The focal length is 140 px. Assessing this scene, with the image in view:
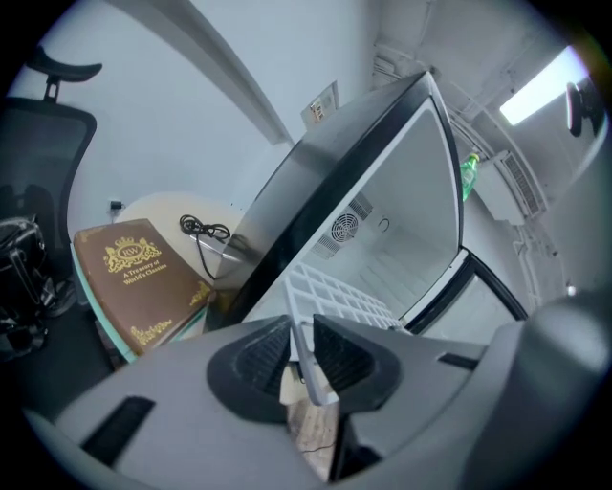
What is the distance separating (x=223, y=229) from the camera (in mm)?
438

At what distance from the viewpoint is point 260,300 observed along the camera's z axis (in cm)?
13.7

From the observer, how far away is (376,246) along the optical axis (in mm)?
443

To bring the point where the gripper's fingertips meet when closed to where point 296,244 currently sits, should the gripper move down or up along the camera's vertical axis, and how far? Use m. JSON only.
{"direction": "up", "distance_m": 0.052}

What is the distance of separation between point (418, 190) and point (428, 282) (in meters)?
0.237

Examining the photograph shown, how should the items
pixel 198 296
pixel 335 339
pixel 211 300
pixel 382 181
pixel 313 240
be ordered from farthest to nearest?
pixel 382 181 → pixel 211 300 → pixel 198 296 → pixel 313 240 → pixel 335 339

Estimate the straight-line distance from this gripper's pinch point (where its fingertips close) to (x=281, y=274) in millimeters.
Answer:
43

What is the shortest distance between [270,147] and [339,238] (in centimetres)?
132.8

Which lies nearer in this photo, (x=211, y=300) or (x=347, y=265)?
(x=211, y=300)

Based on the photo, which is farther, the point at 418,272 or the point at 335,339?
the point at 418,272

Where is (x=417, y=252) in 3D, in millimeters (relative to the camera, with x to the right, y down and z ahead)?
(318, 25, 345)

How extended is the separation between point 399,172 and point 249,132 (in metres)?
1.235

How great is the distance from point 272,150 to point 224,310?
5.035 ft

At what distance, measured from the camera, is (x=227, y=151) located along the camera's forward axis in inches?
36.84

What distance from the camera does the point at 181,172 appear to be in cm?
74.7

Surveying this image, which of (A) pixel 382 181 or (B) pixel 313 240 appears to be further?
(A) pixel 382 181

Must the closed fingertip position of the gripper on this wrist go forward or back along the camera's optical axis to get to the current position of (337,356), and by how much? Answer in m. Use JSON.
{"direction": "back", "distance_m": 0.035}

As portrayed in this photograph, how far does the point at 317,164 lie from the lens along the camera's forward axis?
123 mm

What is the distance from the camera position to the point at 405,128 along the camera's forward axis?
8.9cm

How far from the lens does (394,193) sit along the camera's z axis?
29.2 cm

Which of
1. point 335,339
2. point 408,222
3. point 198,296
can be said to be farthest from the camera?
point 408,222

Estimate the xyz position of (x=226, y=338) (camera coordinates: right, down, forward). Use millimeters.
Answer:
(-41, 50, 62)

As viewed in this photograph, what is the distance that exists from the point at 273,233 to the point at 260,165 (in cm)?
147.4

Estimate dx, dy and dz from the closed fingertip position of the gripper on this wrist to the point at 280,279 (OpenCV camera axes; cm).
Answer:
(-3.1, -1.8, 2.5)

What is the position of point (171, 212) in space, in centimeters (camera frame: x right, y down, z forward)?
(-46.8, -10.7, 39.5)

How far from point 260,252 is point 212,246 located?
39.3 cm

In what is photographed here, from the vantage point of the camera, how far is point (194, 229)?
1.331 ft
